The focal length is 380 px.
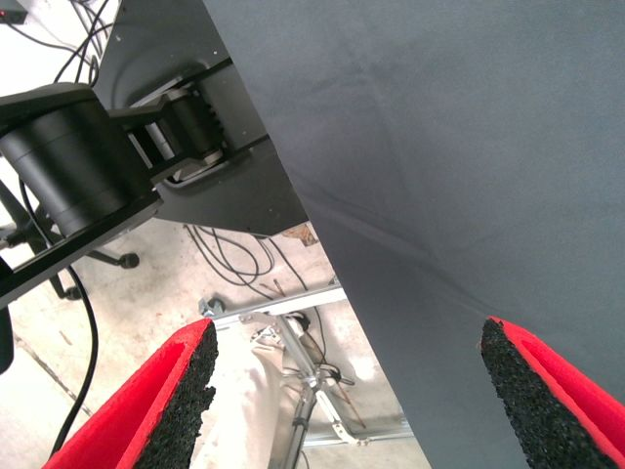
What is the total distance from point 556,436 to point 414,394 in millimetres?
238

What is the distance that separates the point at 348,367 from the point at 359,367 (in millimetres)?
51

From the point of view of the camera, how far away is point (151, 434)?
0.060m

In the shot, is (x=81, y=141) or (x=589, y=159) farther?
(x=81, y=141)

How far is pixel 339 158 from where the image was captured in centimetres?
22.0

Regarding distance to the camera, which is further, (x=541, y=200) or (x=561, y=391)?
(x=541, y=200)

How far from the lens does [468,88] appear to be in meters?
0.189

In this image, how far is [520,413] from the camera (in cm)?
8.1

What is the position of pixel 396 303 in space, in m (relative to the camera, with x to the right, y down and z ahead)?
(0.056, 0.042, 0.256)

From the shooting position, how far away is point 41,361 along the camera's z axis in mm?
2085

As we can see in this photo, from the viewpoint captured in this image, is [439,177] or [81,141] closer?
[439,177]

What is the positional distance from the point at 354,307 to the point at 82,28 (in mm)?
1308

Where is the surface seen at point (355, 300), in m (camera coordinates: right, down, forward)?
(0.029, 0.041, 0.262)

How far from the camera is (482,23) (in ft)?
0.574

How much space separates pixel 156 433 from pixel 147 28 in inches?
36.54

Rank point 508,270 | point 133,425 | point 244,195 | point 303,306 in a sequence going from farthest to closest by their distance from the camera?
point 303,306, point 244,195, point 508,270, point 133,425

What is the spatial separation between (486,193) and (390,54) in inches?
3.63

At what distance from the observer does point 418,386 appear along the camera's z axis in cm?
28.6

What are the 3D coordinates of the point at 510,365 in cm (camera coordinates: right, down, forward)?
(4.4, 2.8, 8.4)

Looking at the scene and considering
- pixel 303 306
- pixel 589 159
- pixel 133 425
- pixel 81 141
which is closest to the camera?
pixel 133 425

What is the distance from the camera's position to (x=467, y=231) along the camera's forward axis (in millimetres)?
223

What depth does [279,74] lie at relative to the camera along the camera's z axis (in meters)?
0.206

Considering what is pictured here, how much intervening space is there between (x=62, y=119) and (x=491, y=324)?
47.1cm
